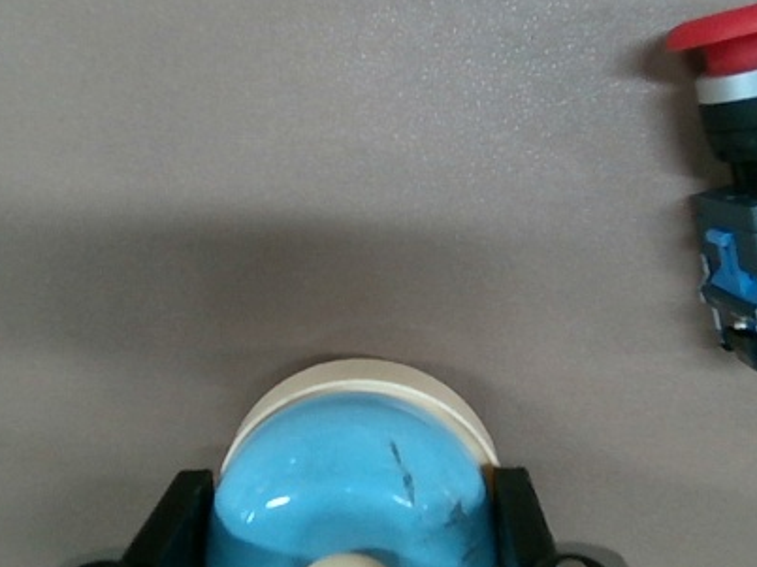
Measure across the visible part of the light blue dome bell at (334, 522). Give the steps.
True size ≈ 5.2 cm
Opposite edges: (211, 522), (490, 522)
Size in the image = 490 - 211 = 279 px
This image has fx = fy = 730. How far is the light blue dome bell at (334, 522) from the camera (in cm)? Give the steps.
Distance from the camera = focal length * true size / size in the image = 730 * 5.2 / 279 = 13.6 cm
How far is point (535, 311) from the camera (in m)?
0.17
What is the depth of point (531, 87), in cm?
16.7
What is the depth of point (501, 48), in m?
0.17
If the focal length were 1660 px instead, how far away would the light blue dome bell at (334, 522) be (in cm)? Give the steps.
Distance from the camera = focal length * true size / size in the image = 1660 * 5.2 / 279 = 30.9 cm
